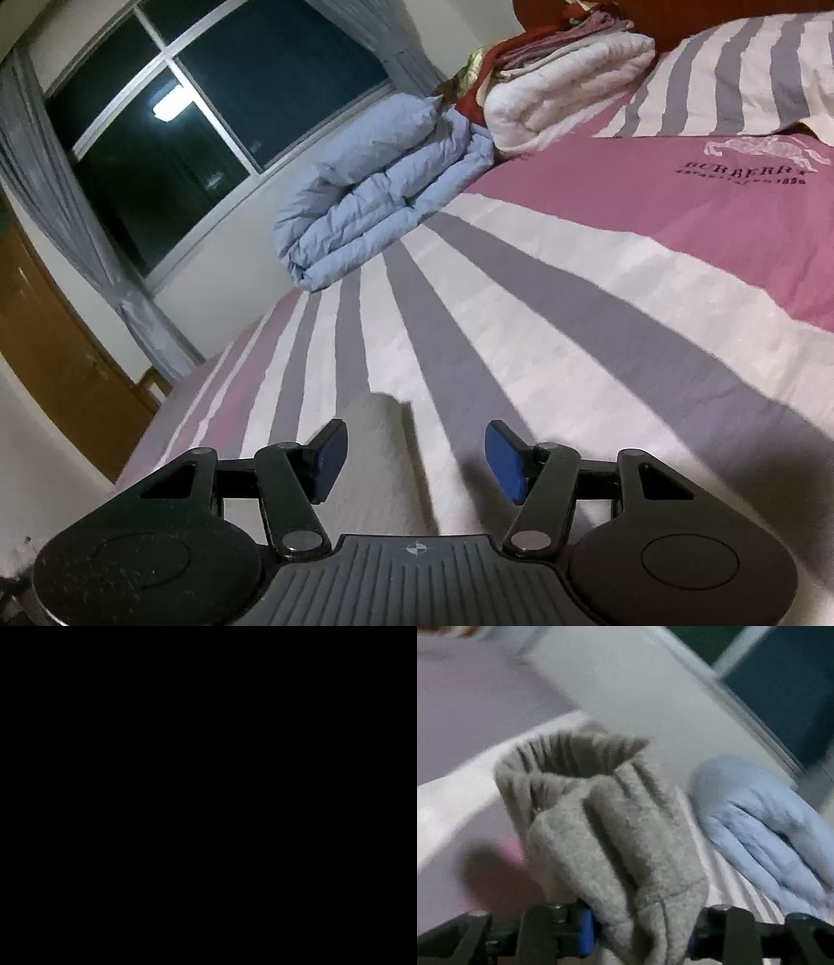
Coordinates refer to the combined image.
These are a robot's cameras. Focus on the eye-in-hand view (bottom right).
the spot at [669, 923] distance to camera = 11.4 cm
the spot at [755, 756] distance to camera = 180.5 cm
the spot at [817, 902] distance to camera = 97.5 cm
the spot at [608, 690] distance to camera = 165.8 cm
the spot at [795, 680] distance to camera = 171.2 cm
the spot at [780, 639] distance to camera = 164.2 cm
